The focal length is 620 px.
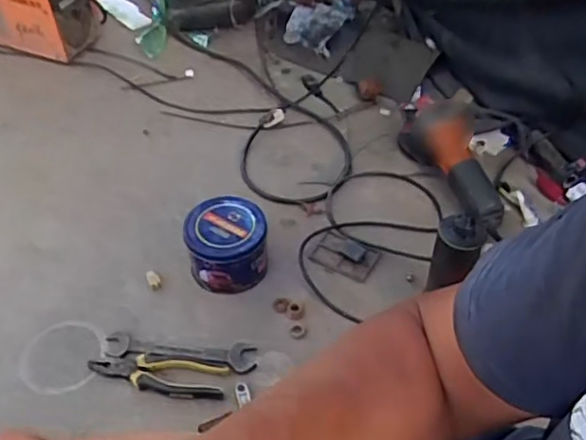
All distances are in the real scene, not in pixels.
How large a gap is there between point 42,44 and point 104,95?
0.16m

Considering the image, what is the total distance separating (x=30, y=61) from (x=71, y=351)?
63.3 cm

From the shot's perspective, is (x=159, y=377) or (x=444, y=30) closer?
(x=159, y=377)

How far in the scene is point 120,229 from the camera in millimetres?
1025

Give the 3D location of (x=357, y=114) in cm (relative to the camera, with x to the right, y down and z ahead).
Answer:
(11.7, -19.0, 111.3)

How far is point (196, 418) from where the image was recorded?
799mm

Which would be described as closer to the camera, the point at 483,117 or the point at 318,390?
the point at 318,390

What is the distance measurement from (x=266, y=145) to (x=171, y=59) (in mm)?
275

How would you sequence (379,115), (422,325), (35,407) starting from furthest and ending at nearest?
(379,115) → (35,407) → (422,325)

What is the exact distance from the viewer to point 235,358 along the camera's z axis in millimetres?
846

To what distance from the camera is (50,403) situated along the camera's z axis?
82.3 centimetres

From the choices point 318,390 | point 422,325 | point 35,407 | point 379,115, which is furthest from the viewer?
point 379,115

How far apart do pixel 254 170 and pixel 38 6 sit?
49.1 cm

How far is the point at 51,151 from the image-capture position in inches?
43.86

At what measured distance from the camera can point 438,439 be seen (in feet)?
1.28

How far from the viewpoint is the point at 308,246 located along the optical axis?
0.98m

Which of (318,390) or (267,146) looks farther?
(267,146)

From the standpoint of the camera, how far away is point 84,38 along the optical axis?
1.19 m

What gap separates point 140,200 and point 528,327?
0.82 metres

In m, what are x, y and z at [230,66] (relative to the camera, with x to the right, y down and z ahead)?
(-0.115, -0.284, 1.148)

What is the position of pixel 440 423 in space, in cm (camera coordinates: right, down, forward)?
(9.2, 12.7, 38.6)

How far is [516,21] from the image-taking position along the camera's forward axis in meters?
0.94

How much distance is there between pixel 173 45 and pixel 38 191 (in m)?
0.37
